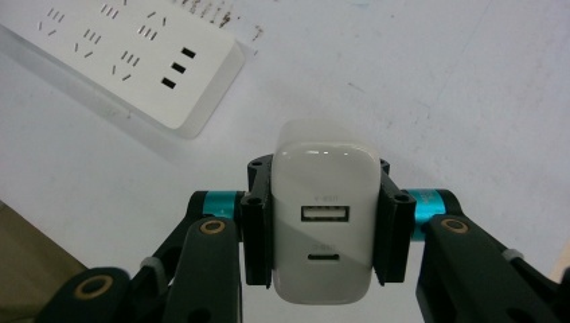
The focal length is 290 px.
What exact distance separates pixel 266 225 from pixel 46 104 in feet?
0.948

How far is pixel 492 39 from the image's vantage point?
0.723 feet

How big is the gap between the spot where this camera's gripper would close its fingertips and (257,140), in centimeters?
12.6

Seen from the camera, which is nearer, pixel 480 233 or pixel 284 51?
pixel 480 233

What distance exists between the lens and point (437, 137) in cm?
21.3

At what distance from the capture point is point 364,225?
0.085 metres

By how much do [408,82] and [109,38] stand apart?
240 millimetres

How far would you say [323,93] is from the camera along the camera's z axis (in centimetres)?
23.2

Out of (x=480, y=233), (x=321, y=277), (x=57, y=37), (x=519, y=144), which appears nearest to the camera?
(x=480, y=233)

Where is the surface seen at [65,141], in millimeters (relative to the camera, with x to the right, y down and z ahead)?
(-193, -17, 256)

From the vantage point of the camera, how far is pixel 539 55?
8.40 inches

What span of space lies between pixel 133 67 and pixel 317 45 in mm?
148

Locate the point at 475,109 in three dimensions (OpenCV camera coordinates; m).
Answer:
(0.140, -0.038, 0.213)

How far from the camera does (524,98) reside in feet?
0.687

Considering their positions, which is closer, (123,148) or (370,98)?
(370,98)

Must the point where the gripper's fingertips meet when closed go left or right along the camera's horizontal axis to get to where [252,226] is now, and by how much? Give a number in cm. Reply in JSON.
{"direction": "left", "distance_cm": 1.8}

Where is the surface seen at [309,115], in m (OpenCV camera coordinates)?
(0.020, -0.036, 0.231)

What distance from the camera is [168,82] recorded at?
0.725 ft

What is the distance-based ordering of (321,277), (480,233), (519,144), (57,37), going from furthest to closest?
(57,37), (519,144), (321,277), (480,233)

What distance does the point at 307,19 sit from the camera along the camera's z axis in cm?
24.5

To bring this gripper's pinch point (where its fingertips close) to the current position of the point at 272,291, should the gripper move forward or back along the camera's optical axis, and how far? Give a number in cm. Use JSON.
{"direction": "forward", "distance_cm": 10.0}

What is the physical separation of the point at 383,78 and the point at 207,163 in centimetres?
15.4

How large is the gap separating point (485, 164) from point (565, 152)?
0.169ft

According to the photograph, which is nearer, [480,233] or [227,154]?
[480,233]

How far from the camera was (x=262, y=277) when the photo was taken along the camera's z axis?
84 mm

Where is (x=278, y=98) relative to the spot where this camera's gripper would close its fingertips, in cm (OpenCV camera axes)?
(-1.3, -5.7, 12.4)

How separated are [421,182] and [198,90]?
0.176 meters
